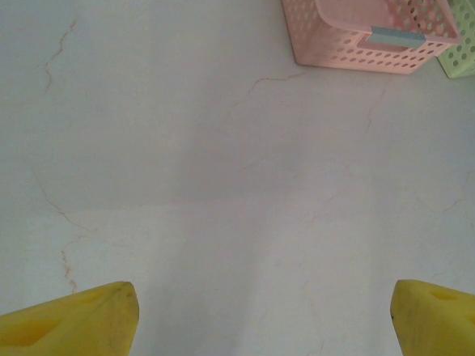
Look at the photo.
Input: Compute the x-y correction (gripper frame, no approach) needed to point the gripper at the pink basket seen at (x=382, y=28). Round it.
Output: Right: 14 centimeters, up: 7 centimeters.
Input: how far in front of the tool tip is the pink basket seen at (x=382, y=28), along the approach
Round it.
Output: Roughly 34 centimeters.
